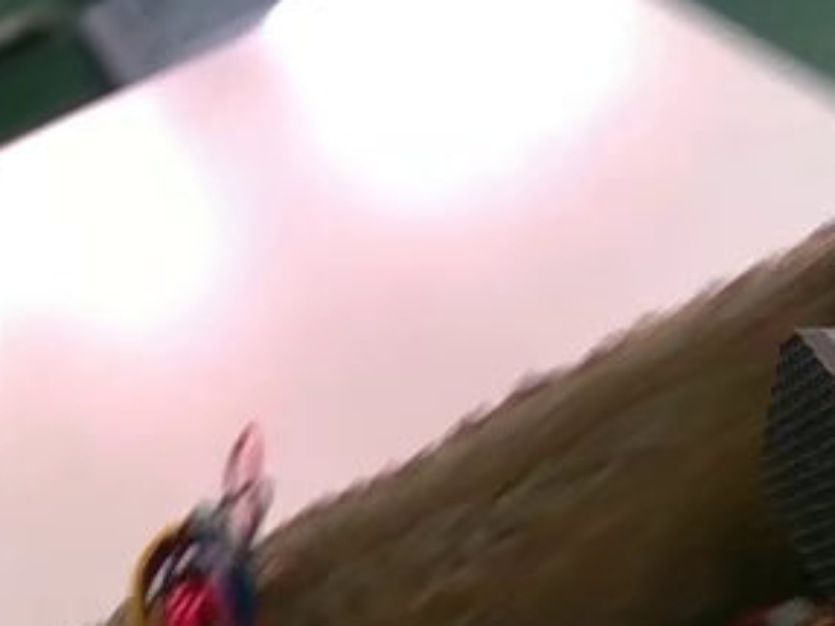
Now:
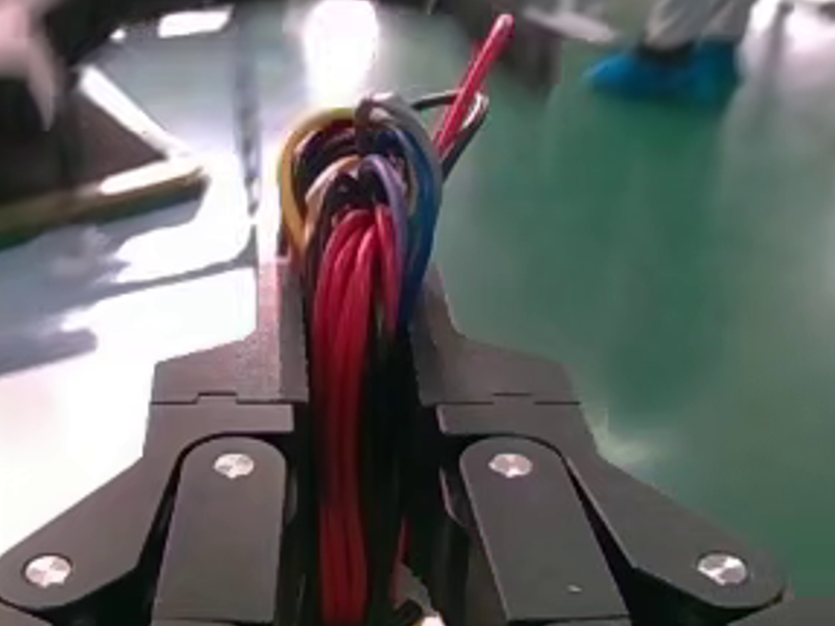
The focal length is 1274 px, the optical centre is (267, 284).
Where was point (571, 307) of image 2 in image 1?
out of view
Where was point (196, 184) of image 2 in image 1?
out of view
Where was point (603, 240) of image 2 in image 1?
out of view
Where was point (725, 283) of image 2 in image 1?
out of view
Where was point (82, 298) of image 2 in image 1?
out of view
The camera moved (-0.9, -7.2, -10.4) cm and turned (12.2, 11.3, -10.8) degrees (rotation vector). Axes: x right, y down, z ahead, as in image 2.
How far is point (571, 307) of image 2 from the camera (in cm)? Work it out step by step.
Match in image 1: out of view, so can't triangulate
Estimated depth ≈ 255.9 cm
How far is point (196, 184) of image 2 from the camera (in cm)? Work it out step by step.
Match in image 1: out of view, so can't triangulate
Estimated depth ≈ 200.5 cm
